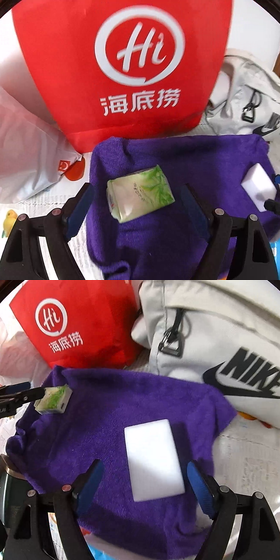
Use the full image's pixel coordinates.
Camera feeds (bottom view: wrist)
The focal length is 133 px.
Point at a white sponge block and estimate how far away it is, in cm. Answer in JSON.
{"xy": [154, 458], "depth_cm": 12.7}
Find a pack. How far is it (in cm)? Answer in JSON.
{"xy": [54, 399], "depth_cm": 19.8}
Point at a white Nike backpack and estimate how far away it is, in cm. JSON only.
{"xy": [239, 351], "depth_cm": 10.0}
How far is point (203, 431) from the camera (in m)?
0.136
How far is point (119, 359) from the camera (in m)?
0.216
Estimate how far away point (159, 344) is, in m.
0.149
